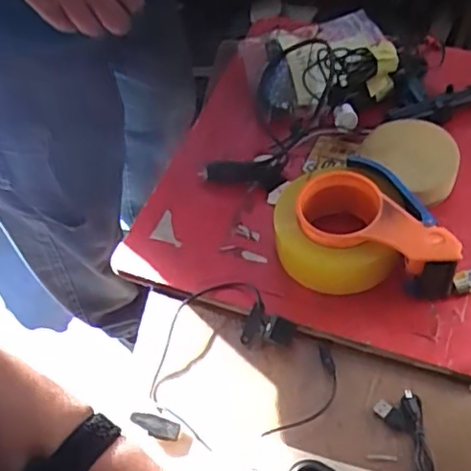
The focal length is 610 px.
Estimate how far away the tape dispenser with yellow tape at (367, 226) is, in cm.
57.3
